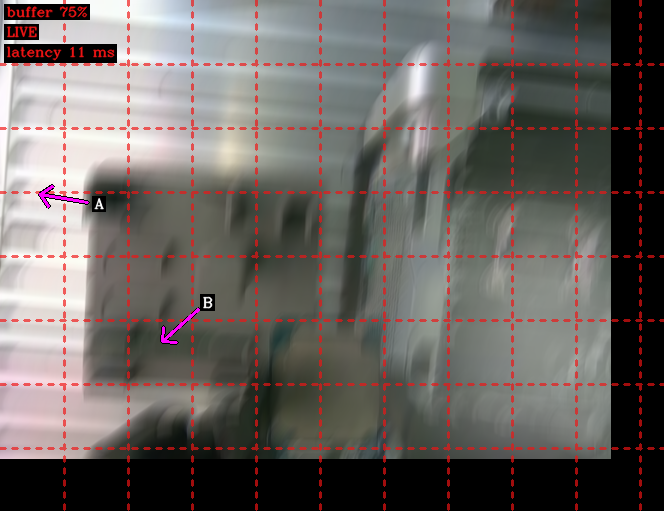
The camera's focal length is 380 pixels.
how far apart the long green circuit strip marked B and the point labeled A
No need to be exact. 185 millimeters
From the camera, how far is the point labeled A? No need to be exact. 361 millimeters
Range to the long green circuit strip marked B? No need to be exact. 351 millimeters
